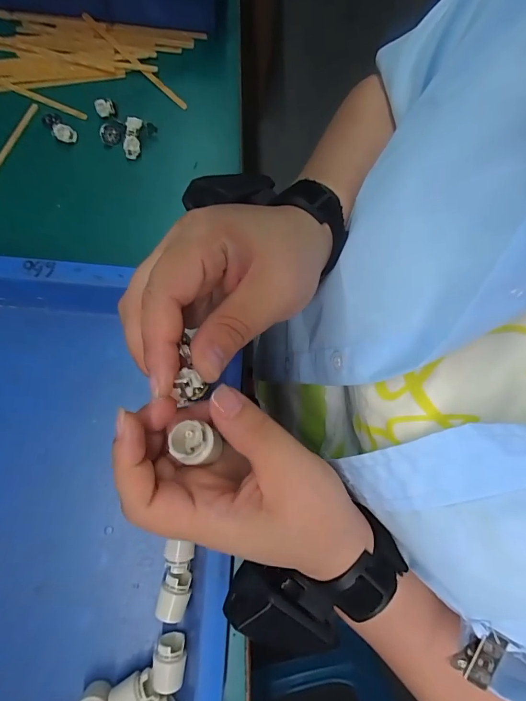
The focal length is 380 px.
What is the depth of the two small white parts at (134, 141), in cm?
32.6
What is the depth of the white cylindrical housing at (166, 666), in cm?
25.0
